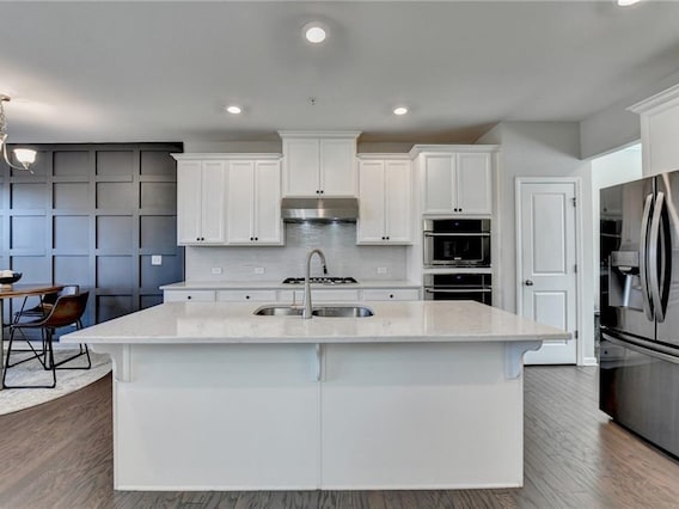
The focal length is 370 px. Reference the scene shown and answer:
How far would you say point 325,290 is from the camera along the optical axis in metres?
4.03

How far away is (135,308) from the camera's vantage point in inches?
187

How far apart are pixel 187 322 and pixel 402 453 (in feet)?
4.29

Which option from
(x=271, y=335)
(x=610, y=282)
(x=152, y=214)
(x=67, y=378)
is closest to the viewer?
(x=271, y=335)

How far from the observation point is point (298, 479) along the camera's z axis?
6.27 ft

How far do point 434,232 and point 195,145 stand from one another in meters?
3.12

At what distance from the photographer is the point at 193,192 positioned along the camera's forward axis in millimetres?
4370

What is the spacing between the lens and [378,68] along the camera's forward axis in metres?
2.84

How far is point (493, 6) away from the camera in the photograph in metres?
2.13

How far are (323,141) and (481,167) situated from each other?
1.79 metres

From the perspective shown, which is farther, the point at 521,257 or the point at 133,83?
the point at 521,257

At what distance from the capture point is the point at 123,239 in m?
4.80

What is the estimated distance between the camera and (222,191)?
4.36 metres

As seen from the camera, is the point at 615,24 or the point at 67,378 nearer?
the point at 615,24

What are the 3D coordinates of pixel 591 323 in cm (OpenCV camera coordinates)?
(278, 76, 408)

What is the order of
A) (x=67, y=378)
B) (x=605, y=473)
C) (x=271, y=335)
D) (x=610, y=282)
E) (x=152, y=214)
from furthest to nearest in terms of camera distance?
1. (x=152, y=214)
2. (x=67, y=378)
3. (x=610, y=282)
4. (x=605, y=473)
5. (x=271, y=335)

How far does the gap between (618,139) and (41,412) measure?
18.1 feet

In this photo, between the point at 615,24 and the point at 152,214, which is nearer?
the point at 615,24

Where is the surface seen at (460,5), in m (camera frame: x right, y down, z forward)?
(0.69, -1.42, 2.11)

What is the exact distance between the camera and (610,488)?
195 cm

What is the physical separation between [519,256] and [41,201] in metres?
5.88

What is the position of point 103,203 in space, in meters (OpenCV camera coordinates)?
(-3.02, -0.65, 4.81)

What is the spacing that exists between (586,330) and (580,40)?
298cm
